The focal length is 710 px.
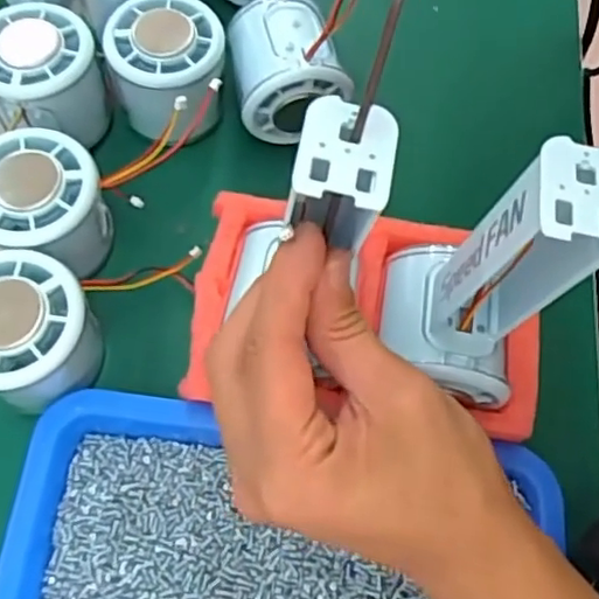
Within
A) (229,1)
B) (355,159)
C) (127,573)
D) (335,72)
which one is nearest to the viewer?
(355,159)

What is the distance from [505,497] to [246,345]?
0.09 metres

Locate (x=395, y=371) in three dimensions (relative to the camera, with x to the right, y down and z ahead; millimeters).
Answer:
(28, 21, 211)

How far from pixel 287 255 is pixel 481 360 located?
0.10 meters

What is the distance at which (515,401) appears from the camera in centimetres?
29.3

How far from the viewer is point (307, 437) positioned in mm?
195

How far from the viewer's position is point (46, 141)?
304 millimetres

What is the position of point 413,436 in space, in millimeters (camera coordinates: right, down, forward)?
(32, 38, 205)

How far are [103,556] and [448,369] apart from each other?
156 mm

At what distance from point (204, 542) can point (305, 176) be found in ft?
0.59

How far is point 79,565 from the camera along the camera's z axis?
0.29 meters

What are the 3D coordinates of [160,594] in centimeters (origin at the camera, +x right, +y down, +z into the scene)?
(-5.5, 11.6, 28.9)

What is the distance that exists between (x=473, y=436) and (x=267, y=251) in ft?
0.37

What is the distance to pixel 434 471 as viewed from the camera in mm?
205

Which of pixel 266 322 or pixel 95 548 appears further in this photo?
pixel 95 548

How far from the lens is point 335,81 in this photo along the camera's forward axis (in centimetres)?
33.7

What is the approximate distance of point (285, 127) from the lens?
35.9 centimetres

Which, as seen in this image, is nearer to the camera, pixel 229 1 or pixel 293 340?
pixel 293 340

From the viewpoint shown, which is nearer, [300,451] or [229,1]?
[300,451]

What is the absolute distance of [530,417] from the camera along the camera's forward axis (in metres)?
0.29

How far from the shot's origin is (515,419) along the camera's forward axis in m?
0.29

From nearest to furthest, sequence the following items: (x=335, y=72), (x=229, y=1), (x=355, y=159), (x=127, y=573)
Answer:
(x=355, y=159) → (x=127, y=573) → (x=335, y=72) → (x=229, y=1)

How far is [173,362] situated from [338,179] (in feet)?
0.65
